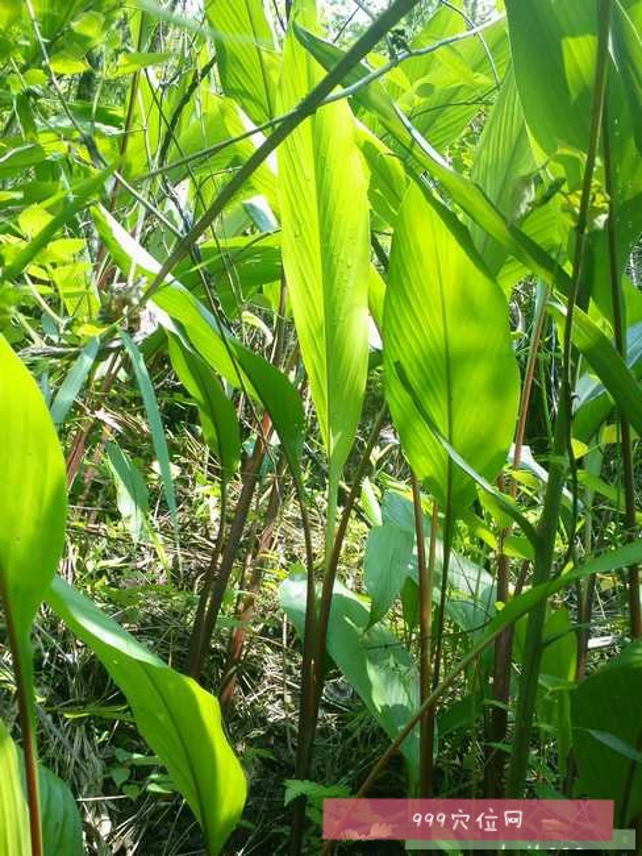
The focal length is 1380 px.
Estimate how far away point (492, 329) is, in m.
1.387
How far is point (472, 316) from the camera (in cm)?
138.9
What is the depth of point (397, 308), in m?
1.403
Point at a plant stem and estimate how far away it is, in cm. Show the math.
Location: (504, 586)
Edge pixels: (488, 796), (543, 298)
Size in the image = √((543 − 488)² + (796 − 298)²) = 501 px
Actual size ≈ 58.7 cm
Distance = focal length × actual size ÷ size in the image = 1380 × 58.7 ÷ 501 = 161.7 cm
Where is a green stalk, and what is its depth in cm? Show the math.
Location: (425, 634)
Edge pixels: (415, 476), (428, 794)
Size in the image = √((428 − 415)² + (794 − 476)²) = 318 px
Actual size ≈ 34.9 cm
Distance = focal length × actual size ÷ size in the image = 1380 × 34.9 ÷ 318 = 151.5 cm
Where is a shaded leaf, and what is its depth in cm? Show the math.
Location: (447, 354)
Edge pixels: (413, 186), (469, 502)
Size in the image = √((469 − 413)² + (502 − 186)²) = 321 px
Actual size ≈ 32.7 cm
Distance = focal length × actual size ÷ size in the image = 1380 × 32.7 ÷ 321 = 140.6 cm
